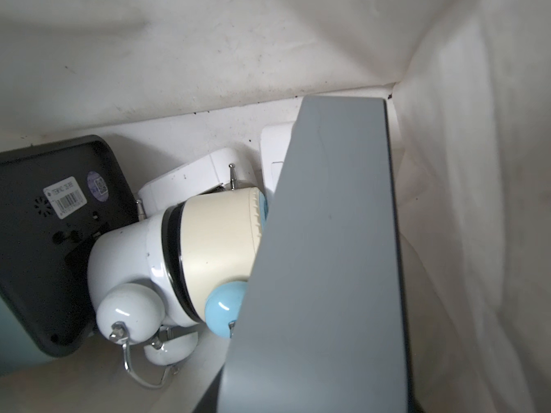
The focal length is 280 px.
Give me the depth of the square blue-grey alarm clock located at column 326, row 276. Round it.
7 centimetres

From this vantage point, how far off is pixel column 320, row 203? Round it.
9 centimetres

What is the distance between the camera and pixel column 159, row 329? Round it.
16 centimetres

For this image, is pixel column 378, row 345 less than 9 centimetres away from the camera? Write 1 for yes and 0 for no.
1

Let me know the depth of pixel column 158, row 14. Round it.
12 centimetres

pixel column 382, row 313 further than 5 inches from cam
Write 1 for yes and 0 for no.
0

